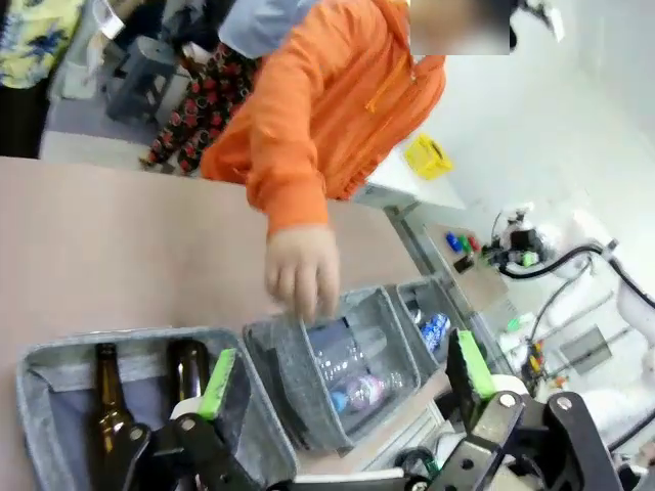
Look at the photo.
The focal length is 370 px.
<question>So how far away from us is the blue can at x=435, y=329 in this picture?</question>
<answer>873 mm.</answer>
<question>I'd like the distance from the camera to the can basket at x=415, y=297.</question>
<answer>1037 mm.</answer>
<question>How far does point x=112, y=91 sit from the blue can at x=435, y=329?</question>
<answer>1990 mm.</answer>
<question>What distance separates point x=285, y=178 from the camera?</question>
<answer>461 mm.</answer>
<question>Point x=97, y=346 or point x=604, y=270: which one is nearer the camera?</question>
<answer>Point x=97, y=346.</answer>
